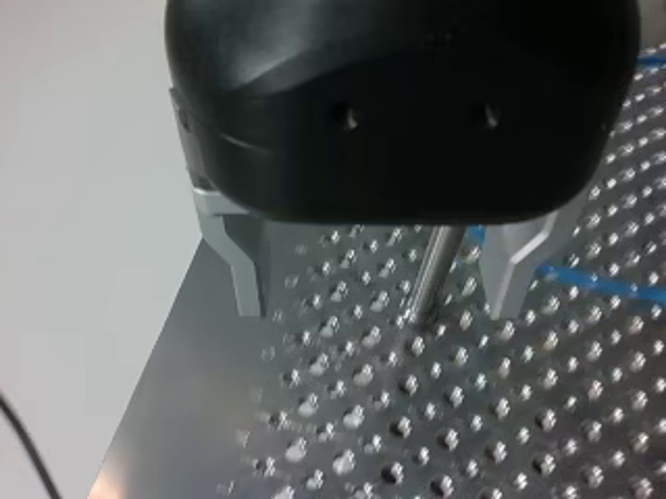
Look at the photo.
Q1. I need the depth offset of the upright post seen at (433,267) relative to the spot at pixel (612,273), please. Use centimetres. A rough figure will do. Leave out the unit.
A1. -6

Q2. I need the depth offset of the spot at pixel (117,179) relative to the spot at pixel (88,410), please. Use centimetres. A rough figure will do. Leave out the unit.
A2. 7

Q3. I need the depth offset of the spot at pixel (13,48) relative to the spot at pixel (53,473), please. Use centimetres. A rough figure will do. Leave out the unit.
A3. 14

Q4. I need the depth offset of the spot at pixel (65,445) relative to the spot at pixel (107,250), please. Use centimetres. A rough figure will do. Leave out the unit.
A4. -5

